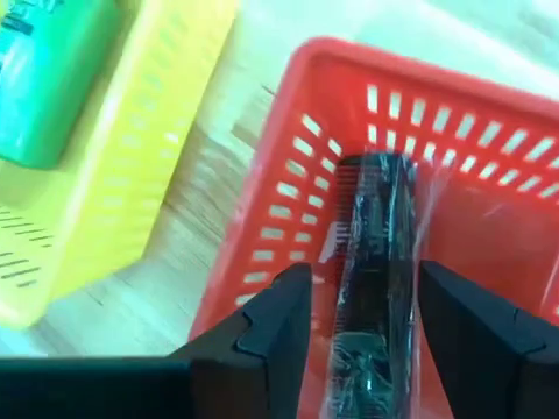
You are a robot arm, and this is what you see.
which way do i move the gripper sideways to get away from the green bottle?
(A) right
(B) left
-> (A)
Relative to the red basket at (502, 221), which way is the green bottle in the photo: right or left?
(A) left
(B) right
-> (A)
Gripper should close in on the green bottle. Down or up in the image?
(A) up
(B) down
-> (A)
When the red basket at (502, 221) is moved to the green bottle, is the motion up or down in the image?
(A) up
(B) down
-> (A)
